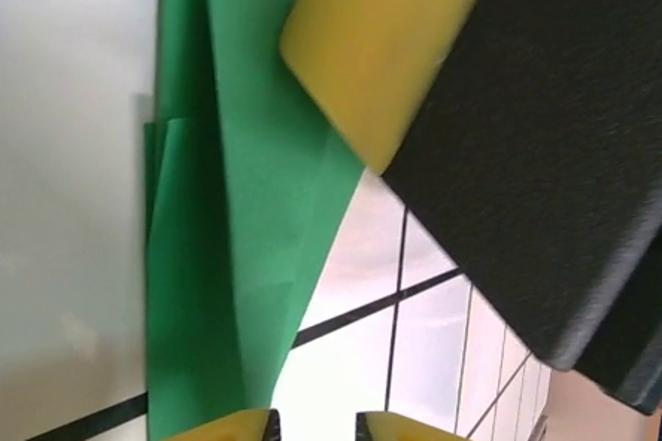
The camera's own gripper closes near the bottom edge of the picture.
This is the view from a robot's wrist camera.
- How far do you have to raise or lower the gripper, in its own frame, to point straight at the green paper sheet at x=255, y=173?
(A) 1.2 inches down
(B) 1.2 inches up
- B
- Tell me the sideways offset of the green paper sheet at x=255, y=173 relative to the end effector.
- 0.5 inches to the left
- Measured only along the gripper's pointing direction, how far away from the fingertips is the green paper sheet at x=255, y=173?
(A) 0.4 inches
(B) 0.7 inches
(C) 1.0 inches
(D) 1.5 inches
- D
